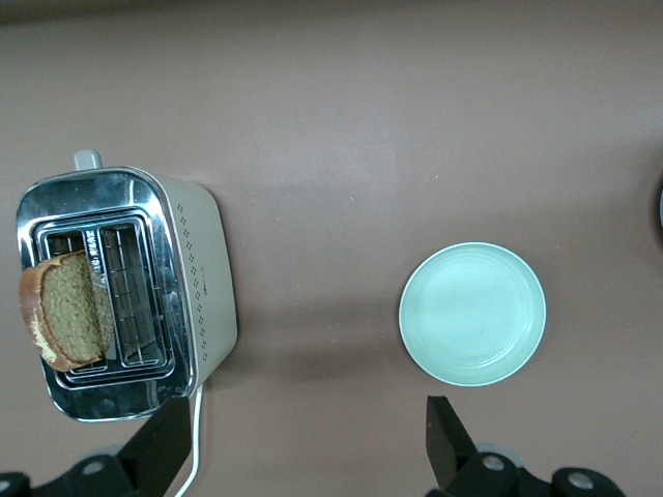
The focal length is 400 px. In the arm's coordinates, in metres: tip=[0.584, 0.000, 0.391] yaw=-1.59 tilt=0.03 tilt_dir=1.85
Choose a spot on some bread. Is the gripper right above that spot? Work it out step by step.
Bread: pixel (60, 302)
Spot straight below the gripper: (336, 269)
Error right in the picture: about -0.242 m
Error up in the picture: about 0.003 m
Picture right, in the arm's axes = (cos(yaw), sin(yaw)) = (cos(-1.59), sin(-1.59)) = (-0.019, -1.000)
Picture up, in the arm's axes = (-sin(yaw), cos(yaw)) = (1.000, -0.019)
Move = error right * picture right + error up * picture up = -0.242 * (-0.019, -1.000) + 0.003 * (1.000, -0.019) = (0.008, 0.242) m
Target = tip + move = (0.584, 0.000) + (0.008, 0.242) = (0.592, 0.242) m
Length of the move = sqrt(0.008^2 + 0.242^2) = 0.242 m
Lined up (within 0.02 m)? 0.242 >= 0.02, so no
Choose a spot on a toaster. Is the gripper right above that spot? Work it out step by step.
Toaster: pixel (148, 230)
Spot straight below the gripper: (336, 269)
Error right in the picture: about -0.172 m
Error up in the picture: about 0.066 m
Picture right, in the arm's axes = (cos(yaw), sin(yaw)) = (cos(-1.59), sin(-1.59)) = (-0.019, -1.000)
Picture up, in the arm's axes = (-sin(yaw), cos(yaw)) = (1.000, -0.019)
Move = error right * picture right + error up * picture up = -0.172 * (-0.019, -1.000) + 0.066 * (1.000, -0.019) = (0.069, 0.171) m
Target = tip + move = (0.584, 0.000) + (0.069, 0.171) = (0.653, 0.171) m
Length of the move = sqrt(0.069^2 + 0.171^2) = 0.184 m
Lined up (within 0.02 m)? 0.184 >= 0.02, so no
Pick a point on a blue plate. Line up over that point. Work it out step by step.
Blue plate: pixel (472, 300)
Spot straight below the gripper: (336, 269)
Error right in the picture: about 0.188 m
Error up in the picture: about -0.047 m
Picture right, in the arm's axes = (cos(yaw), sin(yaw)) = (cos(-1.59), sin(-1.59)) = (-0.019, -1.000)
Picture up, in the arm's axes = (-sin(yaw), cos(yaw)) = (1.000, -0.019)
Move = error right * picture right + error up * picture up = 0.188 * (-0.019, -1.000) + (-0.047) * (1.000, -0.019) = (-0.051, -0.187) m
Target = tip + move = (0.584, 0.000) + (-0.051, -0.187) = (0.533, -0.187) m
Length of the move = sqrt((-0.051)^2 + (-0.187)^2) = 0.194 m
Lined up before moving (within 0.02 m)? 0.194 >= 0.02, so no
